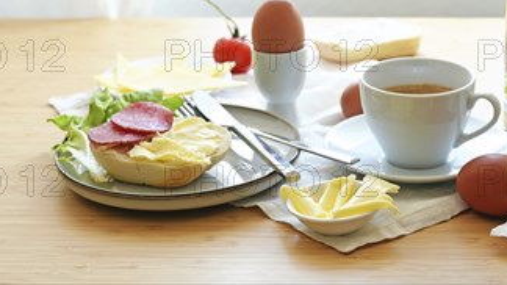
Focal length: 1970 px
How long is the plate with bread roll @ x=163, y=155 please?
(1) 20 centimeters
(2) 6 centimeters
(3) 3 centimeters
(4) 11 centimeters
1
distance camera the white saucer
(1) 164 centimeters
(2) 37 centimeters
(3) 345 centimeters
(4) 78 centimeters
1
